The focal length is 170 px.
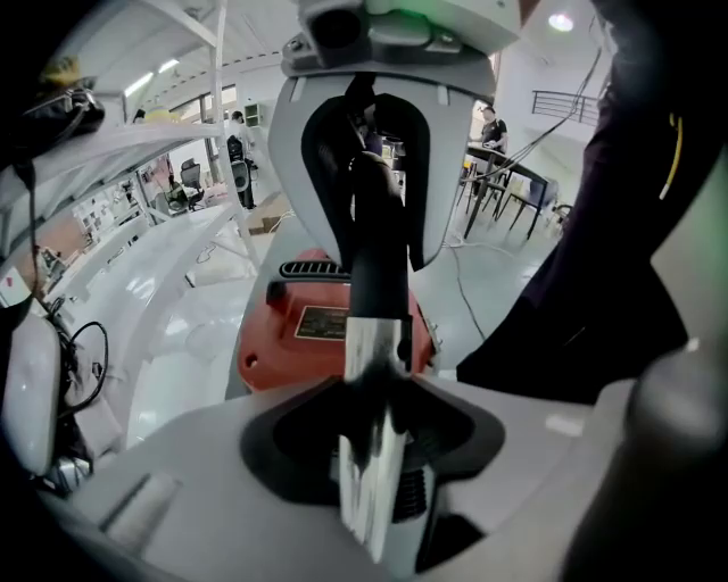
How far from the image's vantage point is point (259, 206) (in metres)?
2.047

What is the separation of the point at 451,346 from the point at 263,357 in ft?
2.143

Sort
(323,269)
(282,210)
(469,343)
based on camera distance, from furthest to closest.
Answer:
(282,210)
(469,343)
(323,269)

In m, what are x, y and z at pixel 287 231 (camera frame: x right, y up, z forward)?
(-0.607, 0.453, 1.190)

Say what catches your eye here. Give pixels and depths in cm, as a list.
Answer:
- chrome tube (372,374): 9.1 cm

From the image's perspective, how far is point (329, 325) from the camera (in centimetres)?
15.4

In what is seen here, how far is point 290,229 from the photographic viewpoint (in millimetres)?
1212

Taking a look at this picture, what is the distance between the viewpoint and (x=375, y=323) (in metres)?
0.097

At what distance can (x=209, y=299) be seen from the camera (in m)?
0.798

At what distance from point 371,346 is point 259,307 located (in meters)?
0.135

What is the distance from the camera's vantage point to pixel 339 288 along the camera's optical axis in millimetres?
193

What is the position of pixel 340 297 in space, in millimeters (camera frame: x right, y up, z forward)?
(-29, -7, 184)

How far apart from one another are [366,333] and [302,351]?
0.225ft

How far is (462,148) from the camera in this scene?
63 mm

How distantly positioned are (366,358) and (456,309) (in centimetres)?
76.0

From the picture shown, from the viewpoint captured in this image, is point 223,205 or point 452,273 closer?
point 223,205

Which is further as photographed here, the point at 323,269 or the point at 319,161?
the point at 323,269

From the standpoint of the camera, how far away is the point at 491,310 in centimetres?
72.2
